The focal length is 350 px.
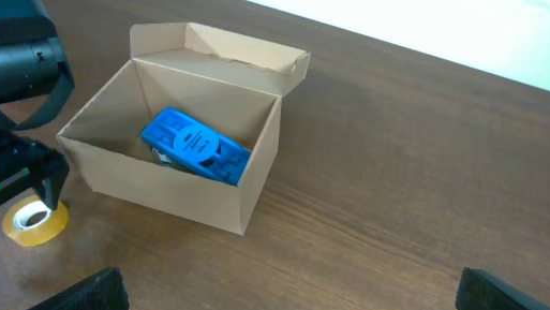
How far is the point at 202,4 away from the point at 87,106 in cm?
41.7

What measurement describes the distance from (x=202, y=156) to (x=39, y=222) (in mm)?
183

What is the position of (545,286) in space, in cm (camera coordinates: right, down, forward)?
(30.8, 15.0, 37.4)

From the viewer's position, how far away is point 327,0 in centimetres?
65.6

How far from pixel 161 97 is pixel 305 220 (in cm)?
24.6

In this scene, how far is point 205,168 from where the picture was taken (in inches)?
16.22

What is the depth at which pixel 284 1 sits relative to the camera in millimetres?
696

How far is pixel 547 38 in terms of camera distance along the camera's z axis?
1.769 ft

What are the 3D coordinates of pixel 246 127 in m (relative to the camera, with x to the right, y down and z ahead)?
(-0.037, -0.036, 0.460)

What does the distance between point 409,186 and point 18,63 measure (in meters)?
0.42

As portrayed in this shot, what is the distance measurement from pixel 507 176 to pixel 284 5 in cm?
50.8

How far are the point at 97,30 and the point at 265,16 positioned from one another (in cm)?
30.7

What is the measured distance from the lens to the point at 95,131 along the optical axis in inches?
15.81

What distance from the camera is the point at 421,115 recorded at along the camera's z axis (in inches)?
21.15

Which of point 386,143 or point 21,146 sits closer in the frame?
point 21,146

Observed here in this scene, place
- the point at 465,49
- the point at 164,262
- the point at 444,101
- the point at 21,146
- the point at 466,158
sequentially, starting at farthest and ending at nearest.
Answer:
the point at 465,49, the point at 444,101, the point at 466,158, the point at 164,262, the point at 21,146

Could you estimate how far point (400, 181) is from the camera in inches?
17.99

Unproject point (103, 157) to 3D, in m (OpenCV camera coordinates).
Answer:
(-0.170, 0.002, 0.354)

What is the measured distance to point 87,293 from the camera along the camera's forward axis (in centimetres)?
7.9

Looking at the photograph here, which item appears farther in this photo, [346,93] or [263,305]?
[346,93]

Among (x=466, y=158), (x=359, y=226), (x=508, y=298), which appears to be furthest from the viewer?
(x=466, y=158)

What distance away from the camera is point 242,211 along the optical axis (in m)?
0.38

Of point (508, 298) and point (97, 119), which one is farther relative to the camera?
point (97, 119)
